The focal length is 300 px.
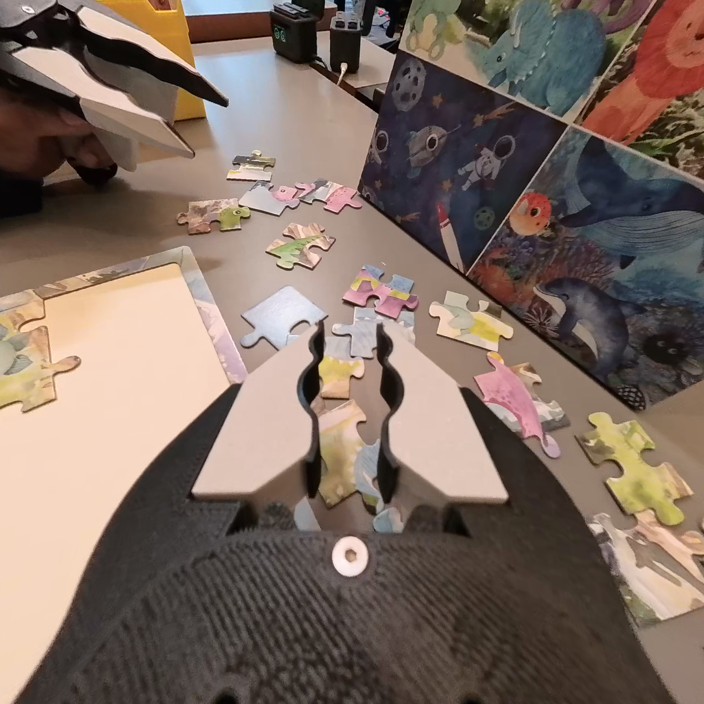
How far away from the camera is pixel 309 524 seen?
15.3cm

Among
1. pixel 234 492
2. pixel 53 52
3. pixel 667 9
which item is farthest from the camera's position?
pixel 53 52

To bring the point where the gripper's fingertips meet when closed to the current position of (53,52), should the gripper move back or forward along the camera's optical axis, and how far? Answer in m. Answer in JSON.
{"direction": "forward", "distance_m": 0.037}

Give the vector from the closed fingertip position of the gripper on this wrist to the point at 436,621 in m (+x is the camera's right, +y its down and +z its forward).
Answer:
(0.012, 0.054, -0.110)

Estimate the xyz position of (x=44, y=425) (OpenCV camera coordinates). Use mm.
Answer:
(-176, 42, 170)

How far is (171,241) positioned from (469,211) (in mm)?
252

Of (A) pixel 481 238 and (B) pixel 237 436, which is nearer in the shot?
(B) pixel 237 436

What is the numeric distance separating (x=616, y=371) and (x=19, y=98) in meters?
0.44

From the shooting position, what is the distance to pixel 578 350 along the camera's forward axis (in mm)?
210

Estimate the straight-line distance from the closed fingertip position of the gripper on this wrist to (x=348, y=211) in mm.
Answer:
193

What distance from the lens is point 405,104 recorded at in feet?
0.80

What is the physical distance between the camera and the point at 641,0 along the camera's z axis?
0.14m

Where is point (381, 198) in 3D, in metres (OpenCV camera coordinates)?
(0.029, -0.150, 0.290)

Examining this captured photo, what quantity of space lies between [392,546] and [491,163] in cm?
25.2

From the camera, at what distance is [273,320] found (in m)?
0.22

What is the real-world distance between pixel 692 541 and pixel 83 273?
0.43 m

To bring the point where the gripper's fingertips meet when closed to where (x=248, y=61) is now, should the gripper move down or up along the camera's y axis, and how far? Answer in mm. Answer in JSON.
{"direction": "up", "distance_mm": 470}

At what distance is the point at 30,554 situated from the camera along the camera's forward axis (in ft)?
0.46

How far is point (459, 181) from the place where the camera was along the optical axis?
0.763 feet

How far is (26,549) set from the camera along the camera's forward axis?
0.14m

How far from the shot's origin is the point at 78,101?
187 mm

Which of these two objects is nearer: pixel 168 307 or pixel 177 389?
pixel 177 389

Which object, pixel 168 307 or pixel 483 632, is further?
pixel 168 307

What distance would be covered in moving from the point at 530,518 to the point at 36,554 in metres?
0.21

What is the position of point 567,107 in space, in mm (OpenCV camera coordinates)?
(128, -145, 175)

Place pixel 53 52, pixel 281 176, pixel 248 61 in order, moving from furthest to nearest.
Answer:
1. pixel 248 61
2. pixel 281 176
3. pixel 53 52

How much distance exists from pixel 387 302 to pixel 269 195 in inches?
6.95
